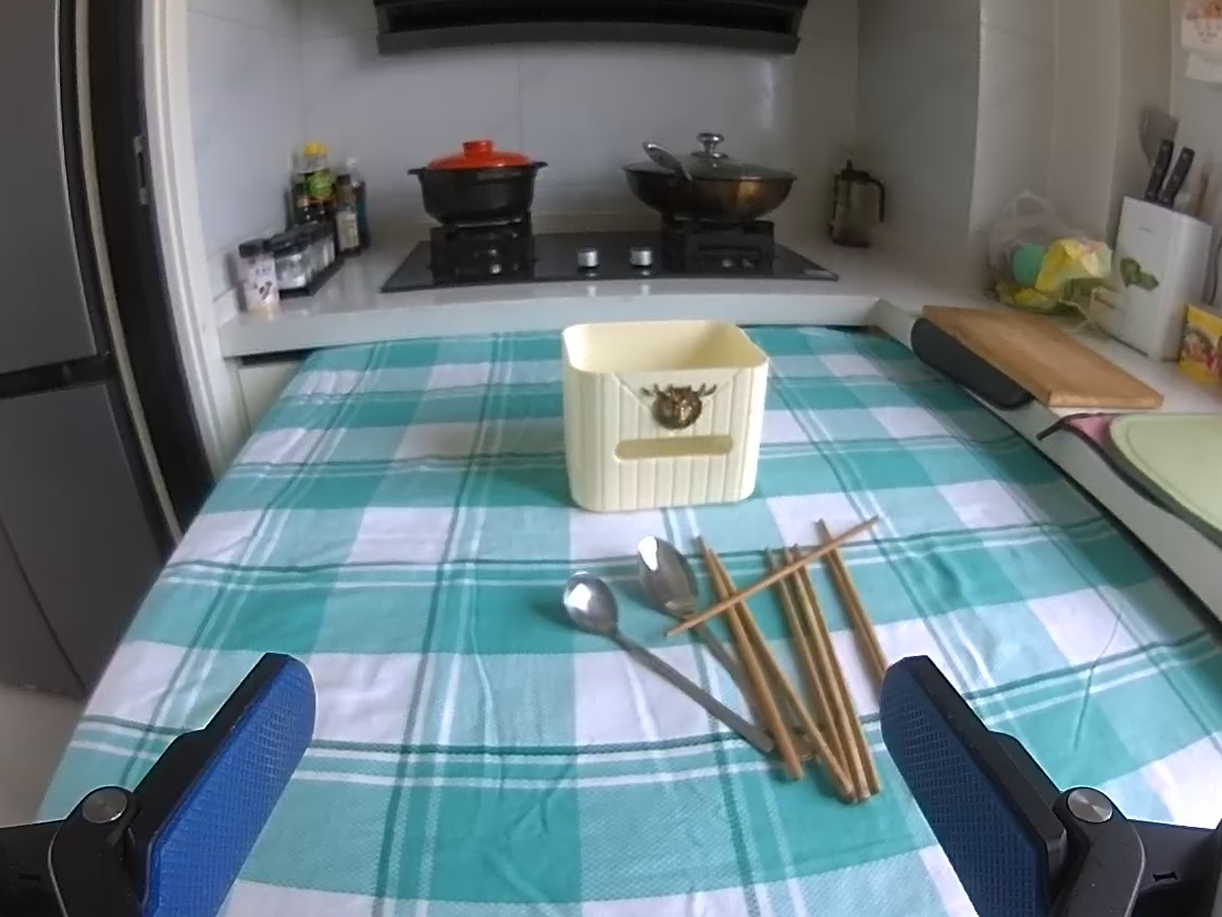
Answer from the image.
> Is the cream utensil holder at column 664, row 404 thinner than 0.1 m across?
no
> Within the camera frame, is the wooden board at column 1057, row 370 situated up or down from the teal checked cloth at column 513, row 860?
up
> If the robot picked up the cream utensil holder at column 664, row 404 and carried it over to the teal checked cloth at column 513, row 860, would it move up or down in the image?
down
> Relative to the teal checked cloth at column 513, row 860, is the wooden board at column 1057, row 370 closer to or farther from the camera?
farther
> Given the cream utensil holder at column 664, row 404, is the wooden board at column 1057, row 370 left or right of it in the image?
right
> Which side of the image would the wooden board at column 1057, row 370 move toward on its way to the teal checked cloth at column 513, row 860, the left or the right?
left
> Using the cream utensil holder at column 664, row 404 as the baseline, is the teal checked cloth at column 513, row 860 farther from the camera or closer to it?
closer
